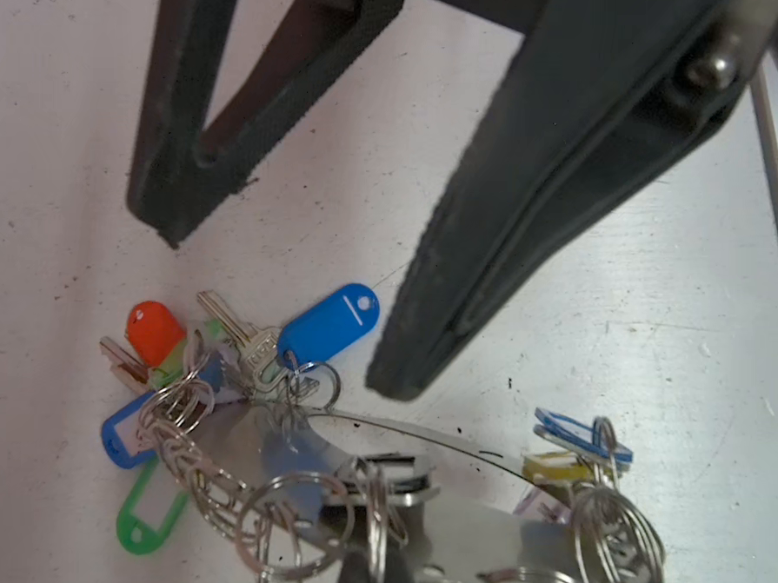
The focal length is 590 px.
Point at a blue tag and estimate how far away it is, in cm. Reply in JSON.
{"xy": [342, 321], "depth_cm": 24.9}
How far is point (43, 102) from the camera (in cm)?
29.4
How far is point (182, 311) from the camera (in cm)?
26.4
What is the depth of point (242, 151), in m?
0.111
